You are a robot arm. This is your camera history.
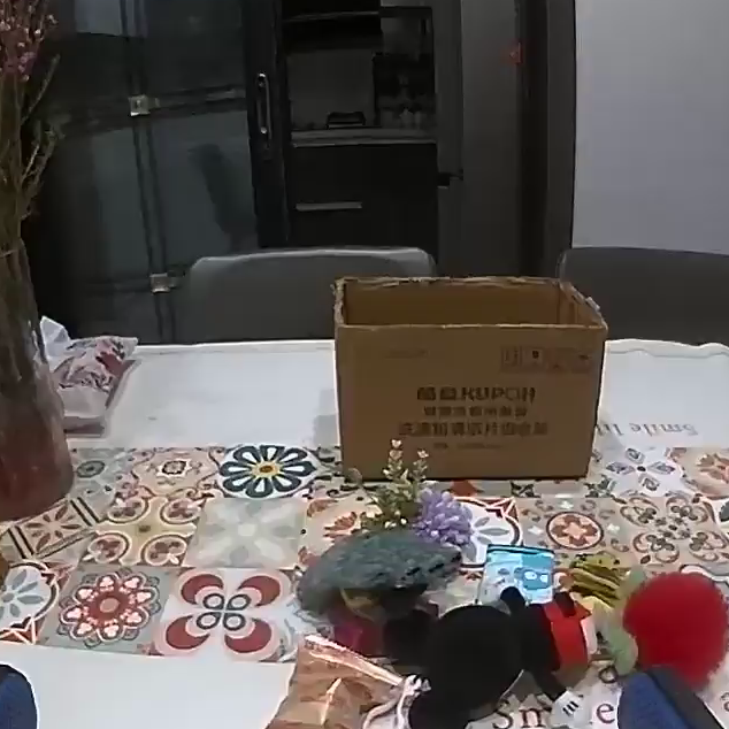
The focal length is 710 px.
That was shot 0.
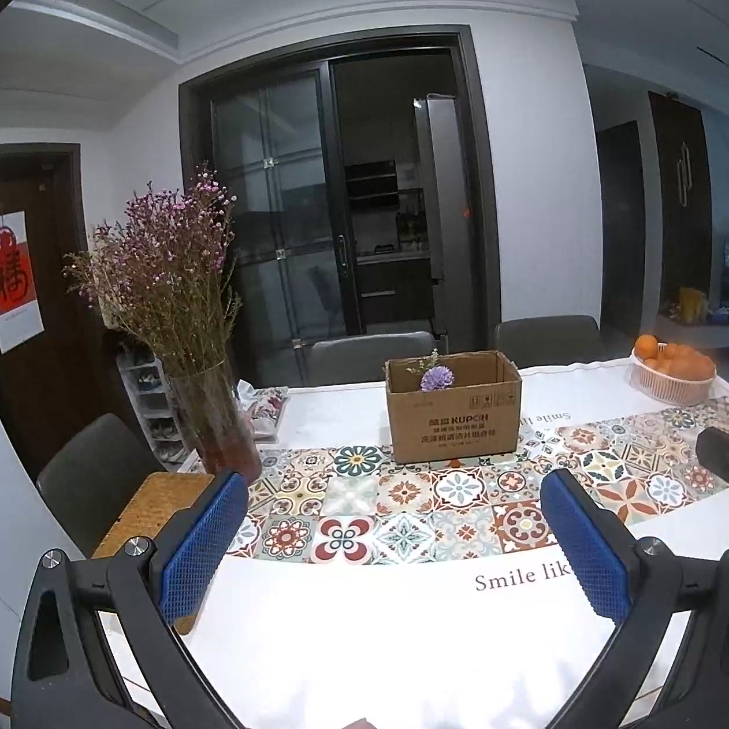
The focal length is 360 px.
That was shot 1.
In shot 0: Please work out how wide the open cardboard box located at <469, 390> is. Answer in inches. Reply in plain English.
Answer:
Edge to edge, the open cardboard box located at <469, 390> spans 9.1 inches.
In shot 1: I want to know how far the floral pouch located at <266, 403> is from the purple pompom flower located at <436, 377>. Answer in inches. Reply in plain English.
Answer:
As the crow flies, the floral pouch located at <266, 403> to the purple pompom flower located at <436, 377> is 16.8 inches.
